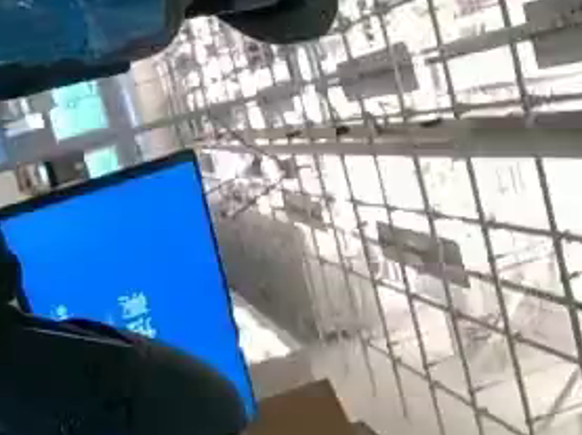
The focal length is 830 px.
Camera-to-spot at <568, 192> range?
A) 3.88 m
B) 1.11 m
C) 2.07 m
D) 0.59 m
A
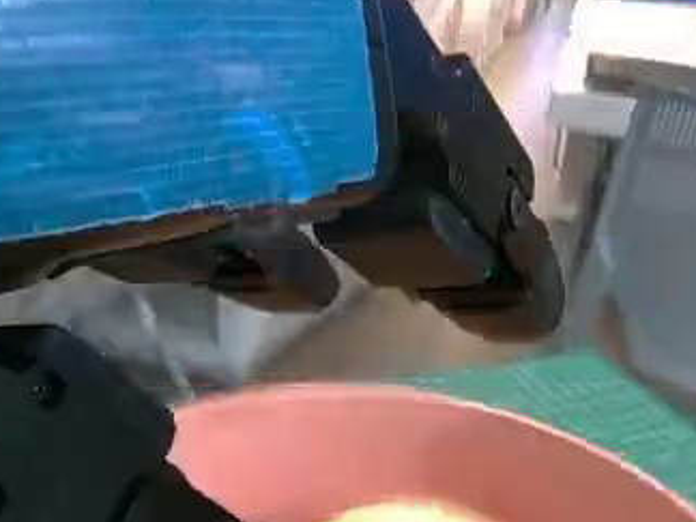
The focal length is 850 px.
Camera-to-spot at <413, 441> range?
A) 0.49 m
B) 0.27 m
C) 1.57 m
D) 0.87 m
B
